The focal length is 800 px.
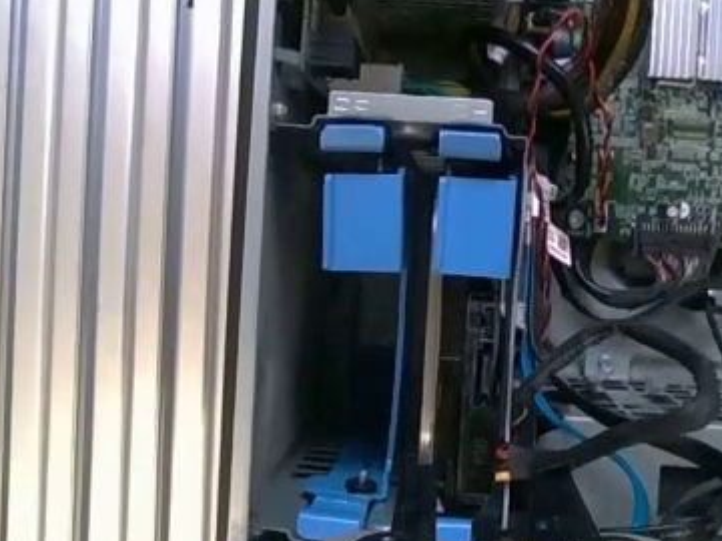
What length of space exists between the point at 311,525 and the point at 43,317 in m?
0.221

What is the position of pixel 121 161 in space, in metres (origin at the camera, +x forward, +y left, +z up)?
(0.378, 0.111, 0.051)

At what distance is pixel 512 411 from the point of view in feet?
0.747

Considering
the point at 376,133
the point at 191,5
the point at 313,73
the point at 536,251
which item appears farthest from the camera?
the point at 191,5

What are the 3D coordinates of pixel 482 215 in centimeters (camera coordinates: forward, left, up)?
(21.2, -3.3, 1.5)

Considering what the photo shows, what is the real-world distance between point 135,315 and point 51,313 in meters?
0.039

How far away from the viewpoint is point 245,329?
0.202 m

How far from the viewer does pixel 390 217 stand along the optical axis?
0.214 metres

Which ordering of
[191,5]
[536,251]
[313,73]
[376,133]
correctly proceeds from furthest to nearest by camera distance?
[191,5]
[536,251]
[313,73]
[376,133]

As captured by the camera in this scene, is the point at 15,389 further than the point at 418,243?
Yes

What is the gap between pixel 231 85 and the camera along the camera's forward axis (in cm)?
37.5

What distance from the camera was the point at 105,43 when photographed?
0.377 meters

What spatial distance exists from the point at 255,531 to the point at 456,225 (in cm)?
9.8

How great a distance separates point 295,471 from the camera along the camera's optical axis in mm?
257

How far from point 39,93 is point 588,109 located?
25.4 cm

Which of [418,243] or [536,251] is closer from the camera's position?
[418,243]

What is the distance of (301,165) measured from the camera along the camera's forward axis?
0.229 meters

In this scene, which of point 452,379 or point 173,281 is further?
point 173,281

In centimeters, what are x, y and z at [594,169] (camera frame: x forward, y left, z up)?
(34.3, -10.3, 4.5)

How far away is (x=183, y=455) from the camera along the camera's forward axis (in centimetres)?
37.6

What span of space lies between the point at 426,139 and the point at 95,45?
22.6 cm

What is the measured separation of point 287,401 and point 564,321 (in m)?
0.143

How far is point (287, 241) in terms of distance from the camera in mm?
238
